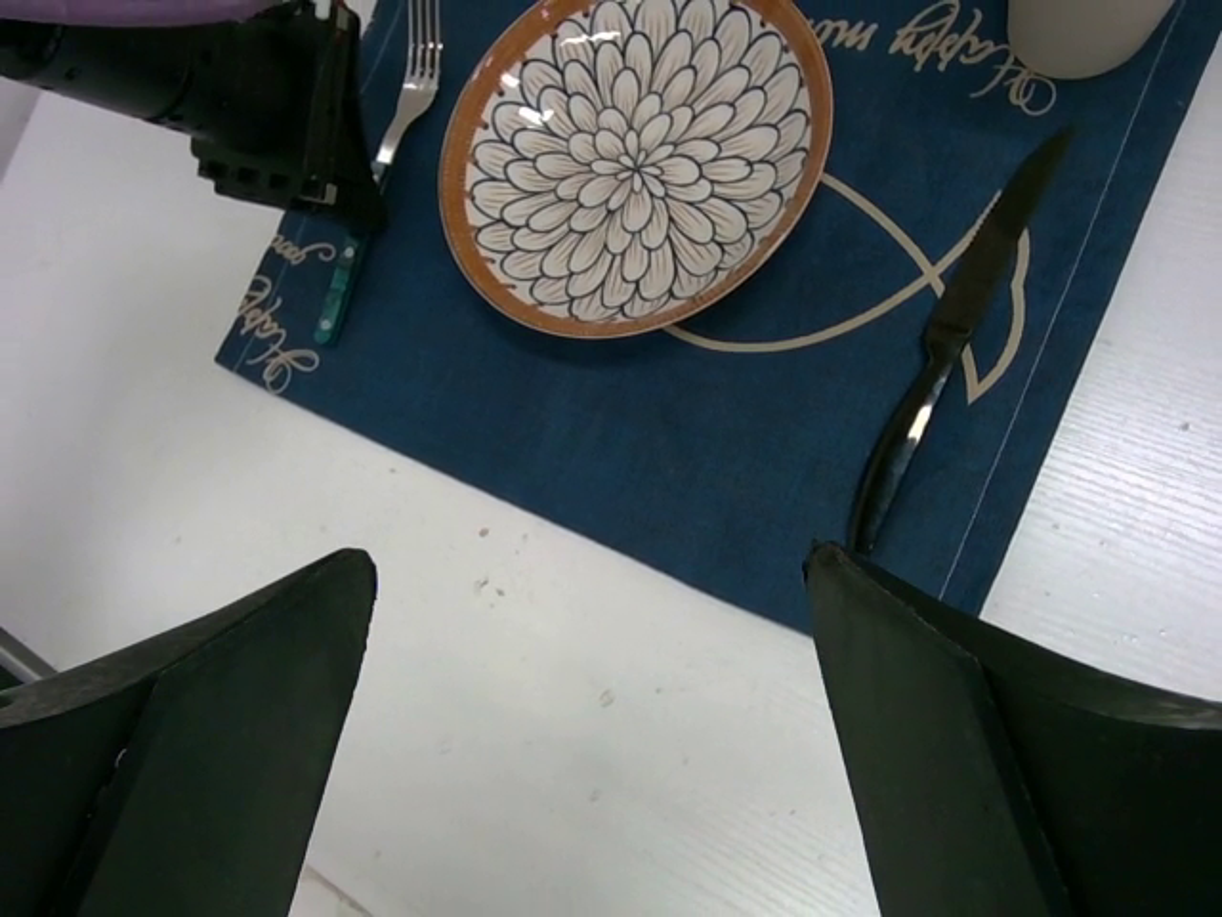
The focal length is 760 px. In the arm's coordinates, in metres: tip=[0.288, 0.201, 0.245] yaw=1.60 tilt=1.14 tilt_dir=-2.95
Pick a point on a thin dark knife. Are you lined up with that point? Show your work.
Thin dark knife: at (965, 300)
Spot straight below the gripper: (761, 609)
Gap right in the image ~ 0.100 m
Gap up in the image ~ 0.133 m
Image right, in the arm's axes = (cos(yaw), sin(yaw)) = (cos(1.60), sin(1.60)) = (-0.029, 1.000)
Image up, in the arm's axes = (-sin(yaw), cos(yaw)) = (-1.000, -0.029)
Move = gap right * image right + gap up * image up = 0.100 * (-0.029, 1.000) + 0.133 * (-1.000, -0.029) = (-0.136, 0.096) m
Target = tip + move = (0.288, 0.201) + (-0.136, 0.096) = (0.152, 0.297) m
Distance to move = sqrt((-0.136)**2 + 0.096**2) = 0.166 m
Lined up (within 0.02 m)? 0.166 >= 0.02, so no
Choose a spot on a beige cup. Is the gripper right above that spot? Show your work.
Beige cup: at (1072, 39)
Spot straight below the gripper: (761, 609)
Gap right in the image ~ 0.151 m
Gap up in the image ~ 0.233 m
Image right, in the arm's axes = (cos(yaw), sin(yaw)) = (cos(1.60), sin(1.60)) = (-0.029, 1.000)
Image up, in the arm's axes = (-sin(yaw), cos(yaw)) = (-1.000, -0.029)
Move = gap right * image right + gap up * image up = 0.151 * (-0.029, 1.000) + 0.233 * (-1.000, -0.029) = (-0.237, 0.144) m
Target = tip + move = (0.288, 0.201) + (-0.237, 0.144) = (0.051, 0.345) m
Distance to move = sqrt((-0.237)**2 + 0.144**2) = 0.277 m
Lined up (within 0.02 m)? 0.277 >= 0.02, so no
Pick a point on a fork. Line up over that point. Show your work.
Fork: at (422, 75)
Spot straight below the gripper: (761, 609)
Gap right in the image ~ -0.187 m
Gap up in the image ~ 0.327 m
Image right, in the arm's axes = (cos(yaw), sin(yaw)) = (cos(1.60), sin(1.60)) = (-0.029, 1.000)
Image up, in the arm's axes = (-sin(yaw), cos(yaw)) = (-1.000, -0.029)
Move = gap right * image right + gap up * image up = -0.187 * (-0.029, 1.000) + 0.327 * (-1.000, -0.029) = (-0.322, -0.196) m
Target = tip + move = (0.288, 0.201) + (-0.322, -0.196) = (-0.034, 0.005) m
Distance to move = sqrt((-0.322)**2 + (-0.196)**2) = 0.377 m
Lined up before the move (within 0.02 m)? 0.377 >= 0.02, so no
